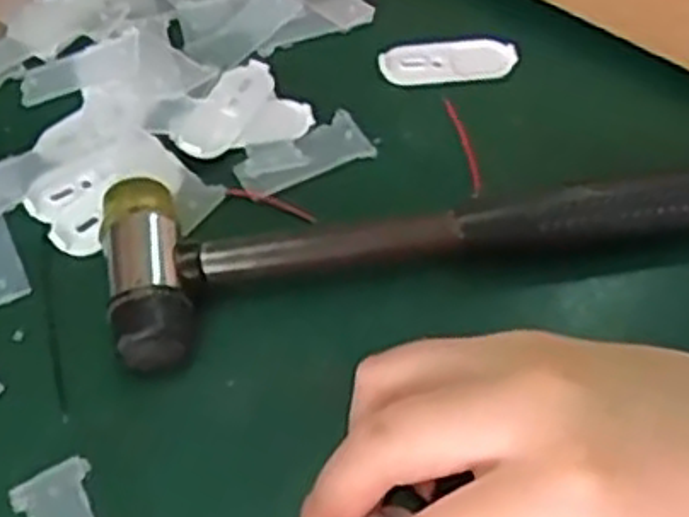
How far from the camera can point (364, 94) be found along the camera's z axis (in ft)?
1.20

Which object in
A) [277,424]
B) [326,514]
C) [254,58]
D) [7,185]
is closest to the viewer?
[326,514]

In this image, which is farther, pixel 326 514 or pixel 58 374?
pixel 58 374

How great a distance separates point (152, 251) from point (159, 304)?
19 millimetres

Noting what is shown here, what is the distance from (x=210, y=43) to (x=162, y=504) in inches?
7.14

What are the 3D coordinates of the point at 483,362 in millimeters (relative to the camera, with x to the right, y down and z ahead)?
(35, 26, 255)

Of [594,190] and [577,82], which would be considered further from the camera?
[577,82]

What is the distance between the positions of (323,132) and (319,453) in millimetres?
117

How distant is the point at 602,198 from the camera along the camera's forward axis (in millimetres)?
317

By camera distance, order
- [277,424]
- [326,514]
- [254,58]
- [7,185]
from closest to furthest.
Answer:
[326,514] < [277,424] < [7,185] < [254,58]

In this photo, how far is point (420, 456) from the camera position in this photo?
24.2 cm

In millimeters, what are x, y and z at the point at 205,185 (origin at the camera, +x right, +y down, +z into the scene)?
(-47, -25, 334)

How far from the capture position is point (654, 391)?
251 millimetres

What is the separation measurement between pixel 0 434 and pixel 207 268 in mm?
77

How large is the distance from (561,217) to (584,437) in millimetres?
101

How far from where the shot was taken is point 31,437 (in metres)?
0.29

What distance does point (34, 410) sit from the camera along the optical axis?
293 millimetres

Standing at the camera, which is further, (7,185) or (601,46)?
(601,46)

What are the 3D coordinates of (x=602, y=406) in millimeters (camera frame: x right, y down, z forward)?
(60, 35, 238)

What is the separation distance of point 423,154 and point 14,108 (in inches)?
5.89

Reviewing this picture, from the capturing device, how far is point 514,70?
37.5 cm

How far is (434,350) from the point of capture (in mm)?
261

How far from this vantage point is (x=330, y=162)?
0.35 m
